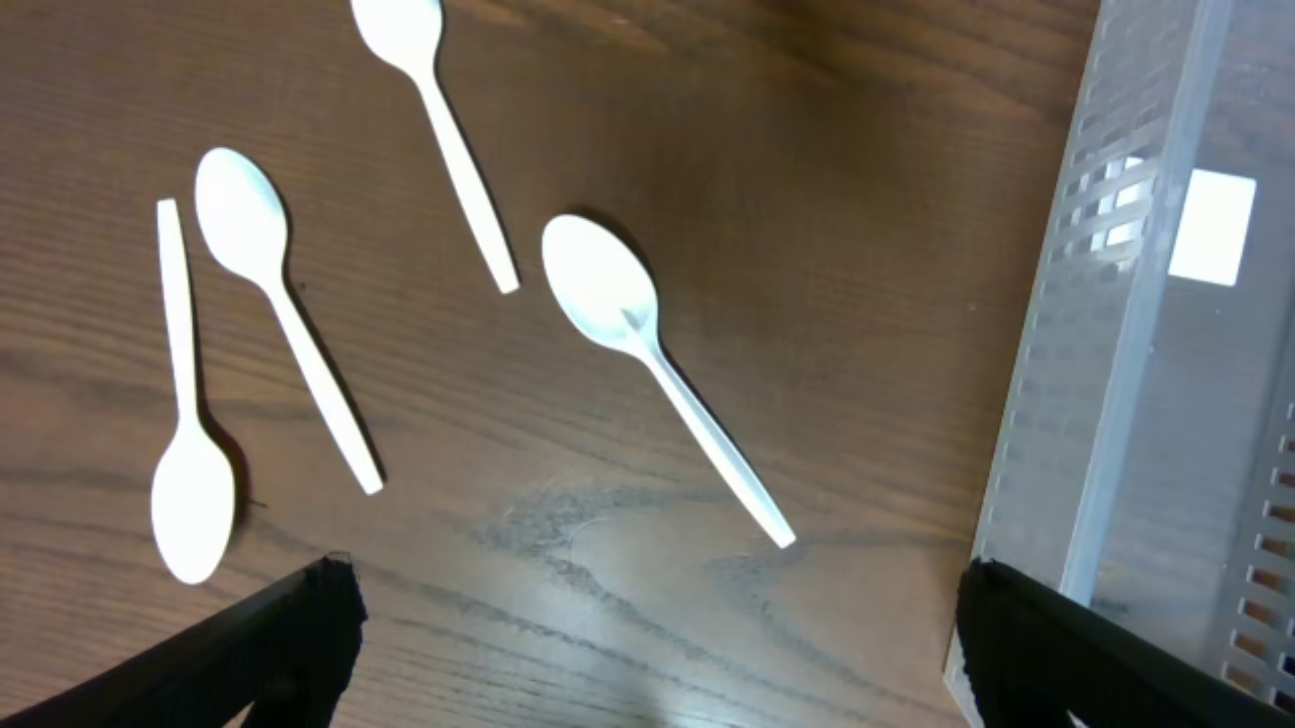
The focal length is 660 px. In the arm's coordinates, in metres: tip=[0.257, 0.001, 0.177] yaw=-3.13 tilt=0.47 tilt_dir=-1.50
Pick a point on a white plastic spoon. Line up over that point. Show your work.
White plastic spoon: pixel (195, 474)
Where the gripper would land: (661, 448)
Offset right in the picture ≈ -0.203 m
Offset up in the picture ≈ -0.015 m
Picture right, in the arm's axes = (cos(yaw), sin(yaw)) = (cos(-3.13), sin(-3.13)) = (-1.000, -0.012)
Picture up, in the arm's axes = (-sin(yaw), cos(yaw)) = (0.012, -1.000)
Move = offset right · picture right + offset up · picture up = -0.203 · (-1.000, -0.012) + (-0.015) · (0.012, -1.000) = (0.203, 0.017) m
Goal = tip + move = (0.257, 0.001) + (0.203, 0.017) = (0.460, 0.018) m
Length of the move = √(0.203² + 0.017²) = 0.204 m
Lined up already (within 0.02 m)? 0.204 ≥ 0.02, so no
